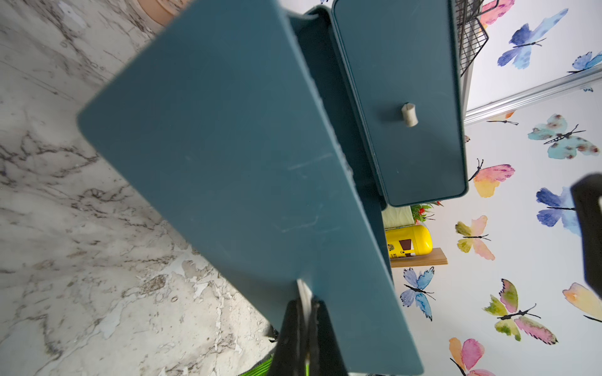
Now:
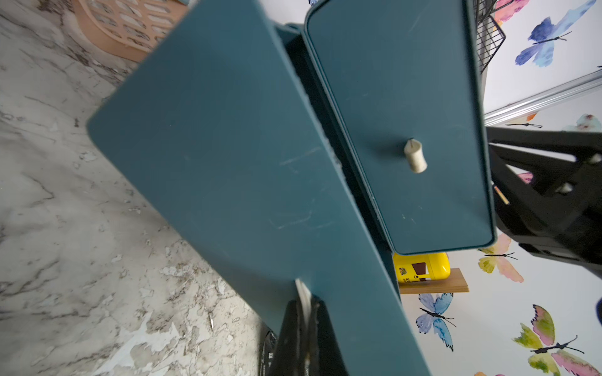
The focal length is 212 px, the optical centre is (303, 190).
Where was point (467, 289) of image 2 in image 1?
[446, 262]
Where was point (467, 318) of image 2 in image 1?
[445, 292]
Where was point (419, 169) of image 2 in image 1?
[412, 123]
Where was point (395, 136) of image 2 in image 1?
[395, 101]
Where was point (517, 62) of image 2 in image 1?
[499, 63]
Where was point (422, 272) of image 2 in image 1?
[408, 247]
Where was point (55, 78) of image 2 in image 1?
[122, 38]
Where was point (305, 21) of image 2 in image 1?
[334, 5]
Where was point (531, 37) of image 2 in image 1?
[512, 40]
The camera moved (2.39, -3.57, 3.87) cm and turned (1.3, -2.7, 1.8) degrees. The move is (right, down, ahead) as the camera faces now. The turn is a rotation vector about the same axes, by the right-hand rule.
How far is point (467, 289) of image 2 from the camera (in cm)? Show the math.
Match in image 1: (446, 262)
Lens distortion: small
Corrected for the turn = (446, 262) rotated by (-1.3, 2.7, -1.8) degrees = (465, 265)
Shift in y = 265 − 289 = -24 px
Pixels from centre = 265 − 190 = 75 px
Depth = (focal length × move down − pixels from centre × move ahead) ÷ shift = (212 × (-3.57) − 75 × 3.87) ÷ (-24) = (-756.84 − 290.25) ÷ (-24) = -1047.09 ÷ (-24) = 43.6 cm
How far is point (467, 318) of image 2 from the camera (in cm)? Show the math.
Match in image 1: (445, 292)
Lens distortion: small, but non-square pixels can throw off triangulation
Depth by eye ≈ 55.4 cm
